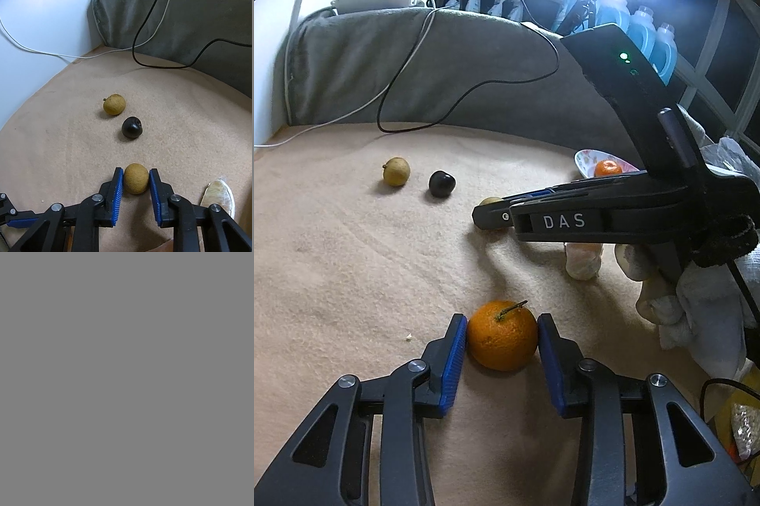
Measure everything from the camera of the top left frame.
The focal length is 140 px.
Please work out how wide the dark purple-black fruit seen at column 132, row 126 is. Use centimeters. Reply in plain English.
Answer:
The width of the dark purple-black fruit seen at column 132, row 126 is 2.3 cm.
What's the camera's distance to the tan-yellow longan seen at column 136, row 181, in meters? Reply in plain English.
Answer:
The z-distance from the camera to the tan-yellow longan seen at column 136, row 181 is 0.107 m.
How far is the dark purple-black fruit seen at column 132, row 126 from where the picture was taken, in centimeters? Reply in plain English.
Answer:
From the viewpoint of this photo, the dark purple-black fruit seen at column 132, row 126 is 14.3 cm away.
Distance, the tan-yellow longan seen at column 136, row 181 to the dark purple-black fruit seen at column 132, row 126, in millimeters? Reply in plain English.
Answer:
The Euclidean distance from the tan-yellow longan seen at column 136, row 181 to the dark purple-black fruit seen at column 132, row 126 measures 60 mm.
